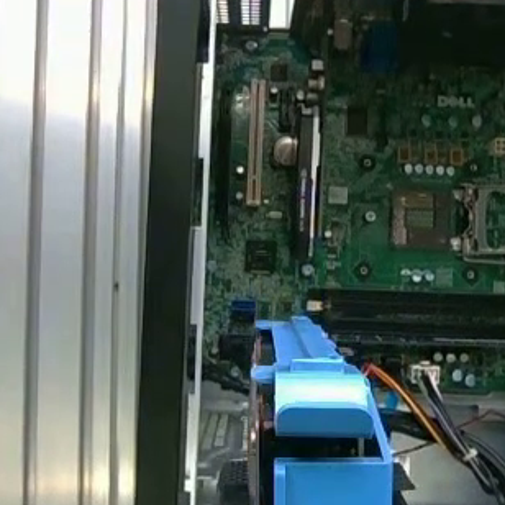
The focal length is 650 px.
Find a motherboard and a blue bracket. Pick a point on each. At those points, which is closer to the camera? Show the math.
Motherboard: pixel (384, 209), depth ≈ 45.3 cm
Blue bracket: pixel (332, 504), depth ≈ 11.1 cm
Compare the depths: 11.1 < 45.3
Closer to the camera: blue bracket
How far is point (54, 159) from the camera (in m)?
0.469
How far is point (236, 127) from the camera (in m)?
0.450
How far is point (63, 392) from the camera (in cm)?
46.2
